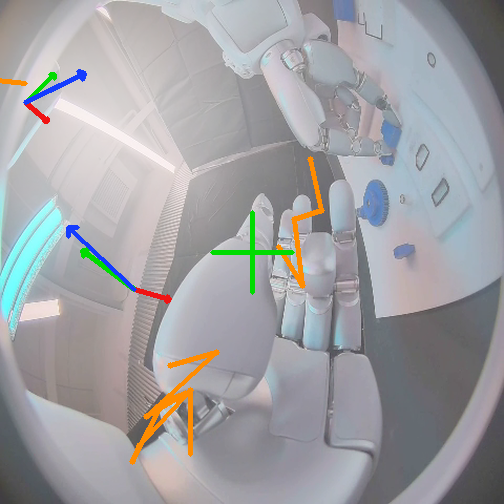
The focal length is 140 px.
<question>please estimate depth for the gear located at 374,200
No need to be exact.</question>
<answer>16 cm.</answer>
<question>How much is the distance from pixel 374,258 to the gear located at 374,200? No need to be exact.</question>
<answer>9 cm.</answer>
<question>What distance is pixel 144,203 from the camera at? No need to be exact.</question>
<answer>171 cm.</answer>
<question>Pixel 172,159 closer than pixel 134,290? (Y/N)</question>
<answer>N.</answer>
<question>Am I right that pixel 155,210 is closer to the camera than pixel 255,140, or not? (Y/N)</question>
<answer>N.</answer>
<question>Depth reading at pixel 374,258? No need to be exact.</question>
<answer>21 cm.</answer>
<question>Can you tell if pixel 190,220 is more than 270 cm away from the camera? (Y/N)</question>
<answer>N.</answer>
